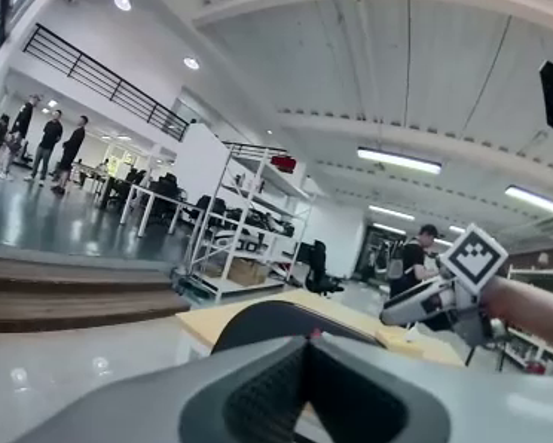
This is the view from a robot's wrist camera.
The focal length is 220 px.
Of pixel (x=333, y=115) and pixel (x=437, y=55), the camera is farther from pixel (x=333, y=115).
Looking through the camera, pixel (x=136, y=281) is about 6.2 feet away.
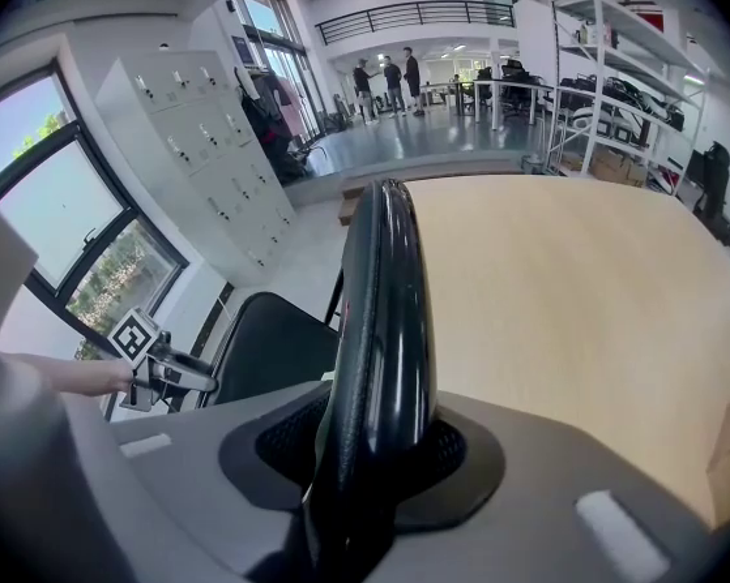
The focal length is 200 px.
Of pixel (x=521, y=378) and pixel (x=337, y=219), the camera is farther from pixel (x=337, y=219).
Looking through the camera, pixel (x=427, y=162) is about 5.7 feet away.
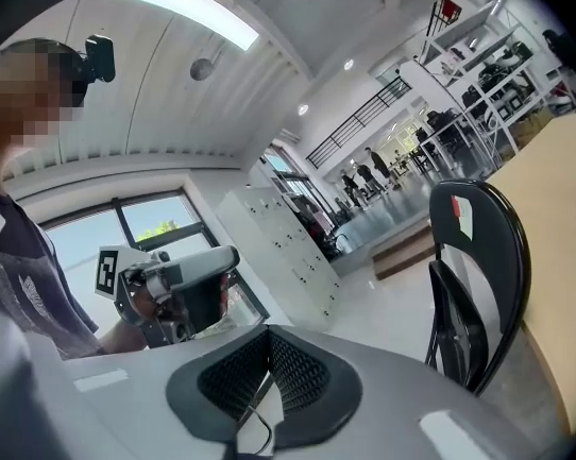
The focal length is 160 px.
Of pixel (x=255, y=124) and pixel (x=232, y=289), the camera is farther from pixel (x=255, y=124).
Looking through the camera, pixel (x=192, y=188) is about 6.1 feet away.
